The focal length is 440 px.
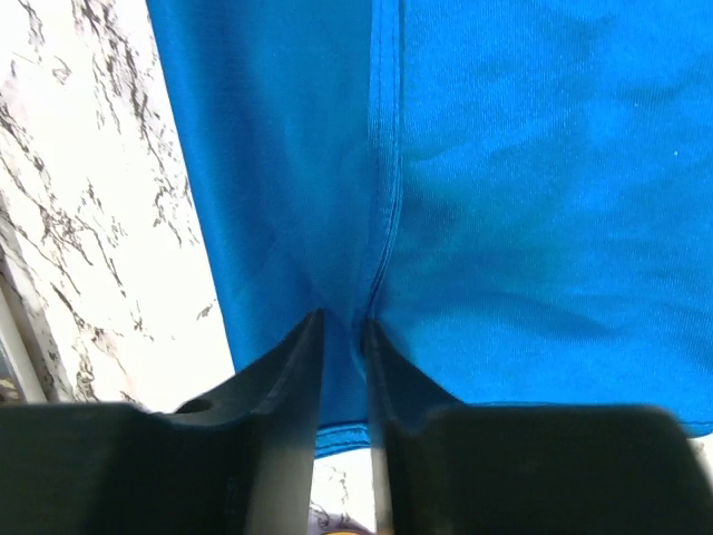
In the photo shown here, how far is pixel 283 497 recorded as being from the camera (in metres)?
0.086

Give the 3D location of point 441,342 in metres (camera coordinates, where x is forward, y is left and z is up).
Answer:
(0.158, -0.030, -0.025)

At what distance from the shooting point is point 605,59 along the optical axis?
0.379 feet

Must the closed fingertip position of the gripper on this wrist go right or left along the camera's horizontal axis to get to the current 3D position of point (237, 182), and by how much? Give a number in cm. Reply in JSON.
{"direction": "left", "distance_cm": 3.3}

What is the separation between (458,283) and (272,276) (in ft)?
0.211

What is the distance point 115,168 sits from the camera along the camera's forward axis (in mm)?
148

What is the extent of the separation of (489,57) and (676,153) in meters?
0.060

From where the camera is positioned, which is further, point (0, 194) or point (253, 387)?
point (0, 194)

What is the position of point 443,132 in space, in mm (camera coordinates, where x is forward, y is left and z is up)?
(127, -25, 41)

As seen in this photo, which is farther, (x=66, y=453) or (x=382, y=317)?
(x=382, y=317)

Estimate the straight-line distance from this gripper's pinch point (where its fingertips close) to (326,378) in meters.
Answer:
0.029

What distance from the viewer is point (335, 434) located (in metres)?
0.178

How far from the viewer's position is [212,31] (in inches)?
4.85

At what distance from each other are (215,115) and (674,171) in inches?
5.35

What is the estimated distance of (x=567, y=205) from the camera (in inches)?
5.18

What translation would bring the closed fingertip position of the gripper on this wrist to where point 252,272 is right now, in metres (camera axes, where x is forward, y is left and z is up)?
(0.004, 0.031, 0.019)

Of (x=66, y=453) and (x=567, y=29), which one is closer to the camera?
(x=66, y=453)

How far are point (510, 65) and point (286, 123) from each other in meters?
0.066

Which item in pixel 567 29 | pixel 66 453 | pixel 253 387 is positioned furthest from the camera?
pixel 567 29

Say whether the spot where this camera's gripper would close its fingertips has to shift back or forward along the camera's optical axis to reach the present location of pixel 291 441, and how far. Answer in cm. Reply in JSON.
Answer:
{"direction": "back", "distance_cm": 5.5}

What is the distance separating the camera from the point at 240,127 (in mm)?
134

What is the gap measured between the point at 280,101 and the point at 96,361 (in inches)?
5.46

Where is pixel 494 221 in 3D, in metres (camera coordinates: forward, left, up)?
(0.135, -0.042, 0.016)

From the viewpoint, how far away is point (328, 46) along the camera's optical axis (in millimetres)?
122

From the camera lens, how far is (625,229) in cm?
13.2

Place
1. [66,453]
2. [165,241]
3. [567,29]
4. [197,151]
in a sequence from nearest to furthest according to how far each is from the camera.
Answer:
[66,453]
[567,29]
[197,151]
[165,241]

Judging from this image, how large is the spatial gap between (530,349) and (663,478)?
13.2 cm
